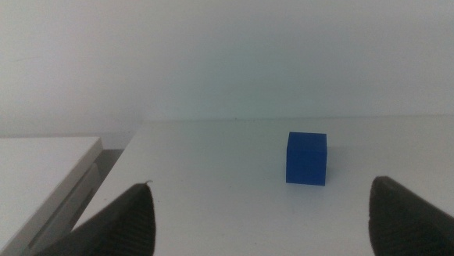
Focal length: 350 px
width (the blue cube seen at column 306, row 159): 5.1 cm
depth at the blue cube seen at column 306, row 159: 44.8 cm
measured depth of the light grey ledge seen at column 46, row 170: 51.6 cm
